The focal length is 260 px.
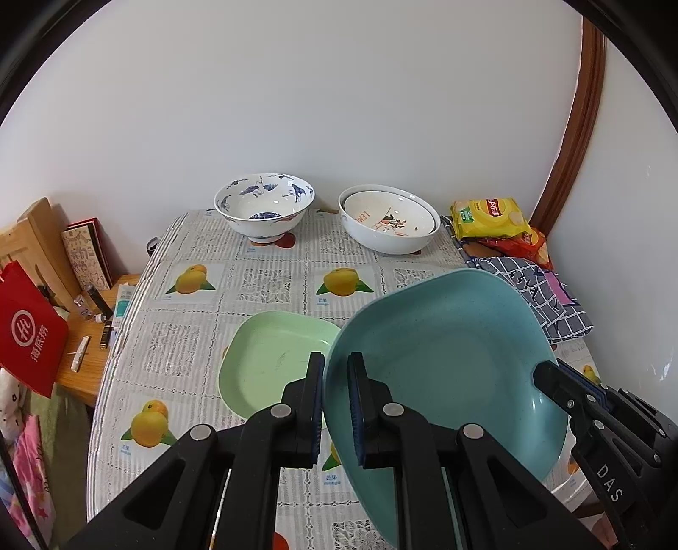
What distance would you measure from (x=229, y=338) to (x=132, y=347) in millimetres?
156

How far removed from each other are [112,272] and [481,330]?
0.897m

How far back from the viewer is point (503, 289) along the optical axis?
0.461 ft

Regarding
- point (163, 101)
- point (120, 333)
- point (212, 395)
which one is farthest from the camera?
point (163, 101)

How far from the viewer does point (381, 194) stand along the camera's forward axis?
0.527m

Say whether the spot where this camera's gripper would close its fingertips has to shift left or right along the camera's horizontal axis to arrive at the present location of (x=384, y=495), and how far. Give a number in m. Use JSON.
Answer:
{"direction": "right", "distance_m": 0.025}

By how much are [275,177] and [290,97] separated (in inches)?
6.74

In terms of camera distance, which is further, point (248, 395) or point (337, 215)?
point (337, 215)

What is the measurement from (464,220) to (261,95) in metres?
0.485

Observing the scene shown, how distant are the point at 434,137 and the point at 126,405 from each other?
0.723 meters

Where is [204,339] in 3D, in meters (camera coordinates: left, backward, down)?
(0.176, -0.318, 0.060)

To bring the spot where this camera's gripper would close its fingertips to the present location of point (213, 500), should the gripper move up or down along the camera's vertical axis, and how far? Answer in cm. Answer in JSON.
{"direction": "down", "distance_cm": 2.4}

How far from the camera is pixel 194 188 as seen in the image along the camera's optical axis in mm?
489

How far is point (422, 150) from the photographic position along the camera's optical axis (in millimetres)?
486

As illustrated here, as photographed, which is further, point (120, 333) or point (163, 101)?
point (163, 101)

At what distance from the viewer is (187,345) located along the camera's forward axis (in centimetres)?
30.8

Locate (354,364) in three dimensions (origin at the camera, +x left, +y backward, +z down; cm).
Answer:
(-0.8, -10.7, 3.0)

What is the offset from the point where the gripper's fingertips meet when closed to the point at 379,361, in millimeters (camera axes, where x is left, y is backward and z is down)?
(-24, -2, 1)

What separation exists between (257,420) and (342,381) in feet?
0.181

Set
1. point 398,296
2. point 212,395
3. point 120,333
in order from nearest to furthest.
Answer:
point 398,296, point 212,395, point 120,333

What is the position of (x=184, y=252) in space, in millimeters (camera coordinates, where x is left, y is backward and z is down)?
(280, -425, -79)

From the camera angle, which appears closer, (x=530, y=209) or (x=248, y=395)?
(x=248, y=395)

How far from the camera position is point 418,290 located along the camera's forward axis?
135mm

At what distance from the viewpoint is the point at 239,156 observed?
1.509 feet

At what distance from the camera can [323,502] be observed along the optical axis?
8.06 inches

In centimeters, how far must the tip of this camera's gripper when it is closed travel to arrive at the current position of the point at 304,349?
19.3

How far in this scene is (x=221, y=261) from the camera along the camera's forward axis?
1.367 feet
